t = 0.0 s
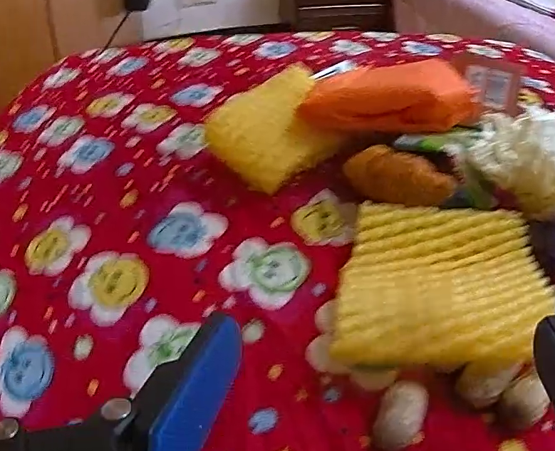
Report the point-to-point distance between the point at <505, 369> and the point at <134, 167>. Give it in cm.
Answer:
22.7 cm
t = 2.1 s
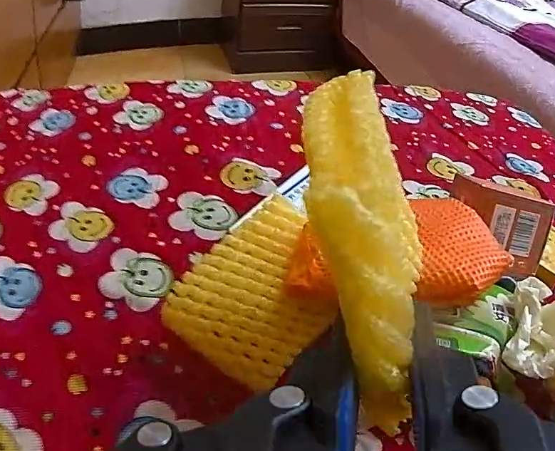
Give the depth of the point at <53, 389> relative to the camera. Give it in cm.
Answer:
16.5 cm
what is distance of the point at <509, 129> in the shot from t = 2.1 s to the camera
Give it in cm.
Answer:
36.1 cm
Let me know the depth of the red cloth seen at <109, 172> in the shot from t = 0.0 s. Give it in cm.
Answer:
25.7 cm
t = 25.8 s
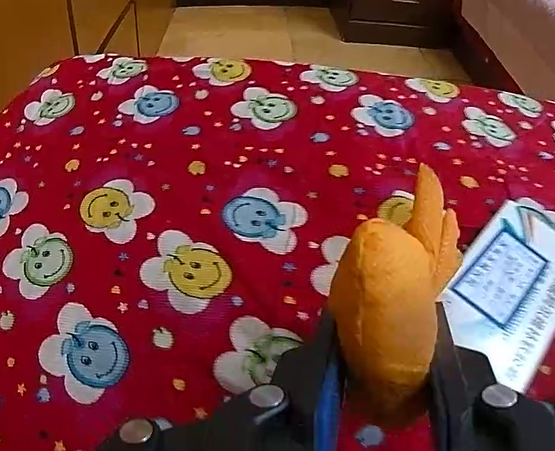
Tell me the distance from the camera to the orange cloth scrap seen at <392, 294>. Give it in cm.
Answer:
8.7 cm
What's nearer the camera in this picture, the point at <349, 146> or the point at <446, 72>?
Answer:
the point at <349, 146>
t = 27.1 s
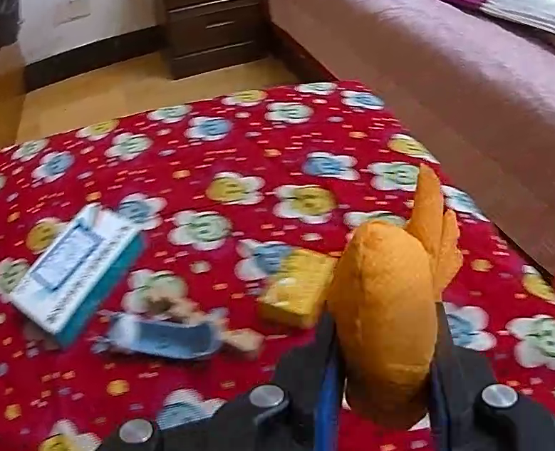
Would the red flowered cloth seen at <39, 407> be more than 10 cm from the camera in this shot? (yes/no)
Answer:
yes
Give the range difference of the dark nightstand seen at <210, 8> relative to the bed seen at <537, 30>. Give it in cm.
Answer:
69.4 cm
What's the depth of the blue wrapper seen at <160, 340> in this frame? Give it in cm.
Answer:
22.7 cm
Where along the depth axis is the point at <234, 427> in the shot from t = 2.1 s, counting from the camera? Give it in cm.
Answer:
7.5 cm
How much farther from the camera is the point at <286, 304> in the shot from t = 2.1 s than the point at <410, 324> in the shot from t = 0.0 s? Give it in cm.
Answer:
3.8 cm
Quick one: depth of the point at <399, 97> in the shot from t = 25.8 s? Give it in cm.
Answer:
27.5 cm
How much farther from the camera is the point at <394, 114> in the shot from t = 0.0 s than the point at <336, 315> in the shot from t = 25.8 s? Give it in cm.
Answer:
11.1 cm
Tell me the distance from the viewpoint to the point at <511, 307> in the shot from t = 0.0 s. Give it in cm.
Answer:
13.2 cm
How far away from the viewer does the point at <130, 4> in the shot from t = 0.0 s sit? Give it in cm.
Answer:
137.1 cm
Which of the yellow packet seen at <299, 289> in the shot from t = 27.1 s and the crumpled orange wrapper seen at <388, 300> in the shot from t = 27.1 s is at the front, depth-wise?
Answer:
the crumpled orange wrapper
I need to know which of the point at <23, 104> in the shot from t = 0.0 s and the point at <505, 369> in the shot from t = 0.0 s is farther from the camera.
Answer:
the point at <23, 104> in the shot from t = 0.0 s
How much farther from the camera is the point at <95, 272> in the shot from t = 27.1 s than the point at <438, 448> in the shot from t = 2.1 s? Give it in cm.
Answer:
18.0 cm
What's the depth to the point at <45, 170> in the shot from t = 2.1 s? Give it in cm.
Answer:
27.0 cm
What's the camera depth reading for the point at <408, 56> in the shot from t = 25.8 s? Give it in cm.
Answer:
147.6 cm
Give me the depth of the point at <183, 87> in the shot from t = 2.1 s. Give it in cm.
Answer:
36.0 cm
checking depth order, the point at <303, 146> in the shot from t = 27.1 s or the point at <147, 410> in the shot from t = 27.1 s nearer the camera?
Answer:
the point at <147, 410> in the shot from t = 27.1 s
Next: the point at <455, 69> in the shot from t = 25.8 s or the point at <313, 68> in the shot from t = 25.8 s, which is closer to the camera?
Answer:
the point at <313, 68> in the shot from t = 25.8 s
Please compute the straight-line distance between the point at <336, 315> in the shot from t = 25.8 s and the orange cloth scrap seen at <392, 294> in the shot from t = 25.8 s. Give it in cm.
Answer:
1.5 cm
